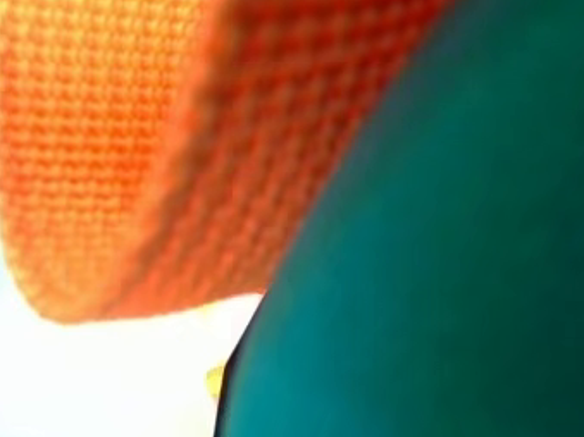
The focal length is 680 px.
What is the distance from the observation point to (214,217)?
0.075m

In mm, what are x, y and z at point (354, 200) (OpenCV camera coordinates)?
(6, -2, 68)

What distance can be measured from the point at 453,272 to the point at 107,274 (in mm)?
47

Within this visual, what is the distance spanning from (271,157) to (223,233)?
0.041 ft

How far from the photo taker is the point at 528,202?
61mm

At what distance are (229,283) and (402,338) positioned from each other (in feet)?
0.095

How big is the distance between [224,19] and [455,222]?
0.028m

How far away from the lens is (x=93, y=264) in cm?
11.3

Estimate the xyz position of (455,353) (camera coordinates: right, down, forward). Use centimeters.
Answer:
(1.5, 1.2, 6.1)

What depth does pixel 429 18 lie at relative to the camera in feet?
0.227

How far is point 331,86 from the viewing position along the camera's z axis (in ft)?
0.214

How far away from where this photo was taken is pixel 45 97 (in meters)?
0.112

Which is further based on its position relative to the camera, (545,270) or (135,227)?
(135,227)

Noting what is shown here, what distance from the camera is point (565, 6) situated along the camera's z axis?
0.070 meters

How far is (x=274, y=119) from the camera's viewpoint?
0.066 m

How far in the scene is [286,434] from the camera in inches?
2.72

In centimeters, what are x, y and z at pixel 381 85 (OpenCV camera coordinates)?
(0.9, -1.4, 6.9)
